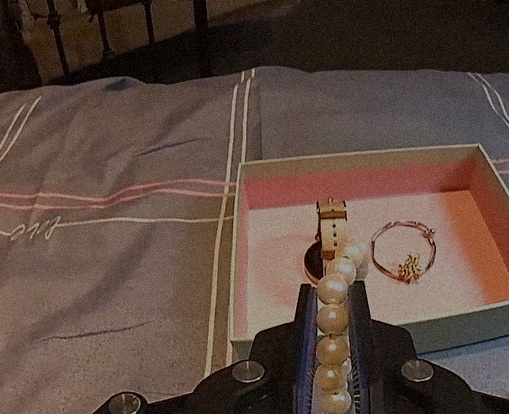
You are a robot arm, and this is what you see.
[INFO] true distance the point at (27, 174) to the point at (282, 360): 41.1 cm
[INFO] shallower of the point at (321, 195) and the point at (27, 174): the point at (321, 195)
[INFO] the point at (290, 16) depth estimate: 199.6 cm
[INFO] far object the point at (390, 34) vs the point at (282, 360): the point at (390, 34)
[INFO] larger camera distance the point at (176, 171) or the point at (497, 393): the point at (176, 171)
